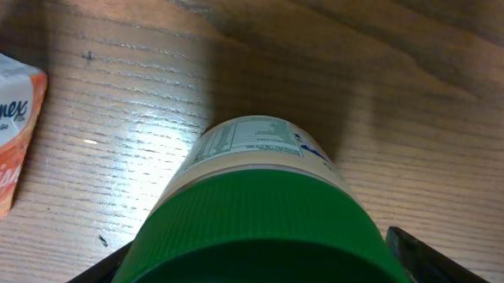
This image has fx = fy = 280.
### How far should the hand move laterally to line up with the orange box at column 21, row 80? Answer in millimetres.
From here, 86 millimetres left.

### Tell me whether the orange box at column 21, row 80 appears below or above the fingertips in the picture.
The orange box at column 21, row 80 appears above the fingertips in the picture.

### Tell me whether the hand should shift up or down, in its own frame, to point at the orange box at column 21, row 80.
Move the gripper up.

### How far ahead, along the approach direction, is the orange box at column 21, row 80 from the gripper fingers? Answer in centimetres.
2.6 centimetres.

